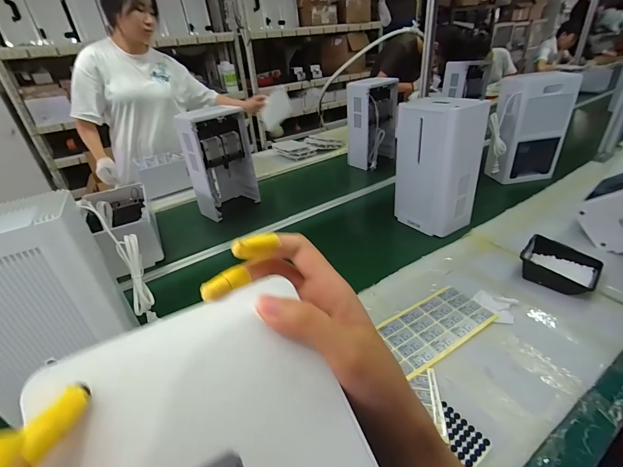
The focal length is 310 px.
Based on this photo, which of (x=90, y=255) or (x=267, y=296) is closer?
(x=267, y=296)

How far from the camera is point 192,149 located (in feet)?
3.276

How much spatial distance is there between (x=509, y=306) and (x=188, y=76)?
1.611 meters

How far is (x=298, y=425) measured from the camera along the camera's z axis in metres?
0.164

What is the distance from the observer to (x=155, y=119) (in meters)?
1.403

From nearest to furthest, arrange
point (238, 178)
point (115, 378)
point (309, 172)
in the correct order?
point (115, 378)
point (238, 178)
point (309, 172)

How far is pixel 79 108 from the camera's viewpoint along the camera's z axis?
1.313 meters

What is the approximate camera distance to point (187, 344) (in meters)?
0.157

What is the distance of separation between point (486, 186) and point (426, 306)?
80.0 cm

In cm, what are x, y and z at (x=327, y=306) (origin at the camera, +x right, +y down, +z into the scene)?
(1.0, 4.6, 19.7)

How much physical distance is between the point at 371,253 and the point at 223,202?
0.746 metres

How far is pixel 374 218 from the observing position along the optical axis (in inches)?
58.59

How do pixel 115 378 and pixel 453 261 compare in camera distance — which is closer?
pixel 115 378

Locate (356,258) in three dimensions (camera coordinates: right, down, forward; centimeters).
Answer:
(23.1, 12.7, 161.0)

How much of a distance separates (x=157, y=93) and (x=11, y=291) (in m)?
1.203

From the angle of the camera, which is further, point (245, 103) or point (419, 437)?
point (245, 103)

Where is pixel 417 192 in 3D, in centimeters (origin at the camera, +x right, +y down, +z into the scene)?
(30.5, -11.7, 90.6)

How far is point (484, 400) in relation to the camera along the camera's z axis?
491mm

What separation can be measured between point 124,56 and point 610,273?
180.0 cm

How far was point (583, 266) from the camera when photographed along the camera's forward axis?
0.698 meters

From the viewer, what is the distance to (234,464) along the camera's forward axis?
0.482 feet

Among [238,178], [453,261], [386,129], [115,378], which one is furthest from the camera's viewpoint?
[386,129]

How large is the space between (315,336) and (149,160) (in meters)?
1.475
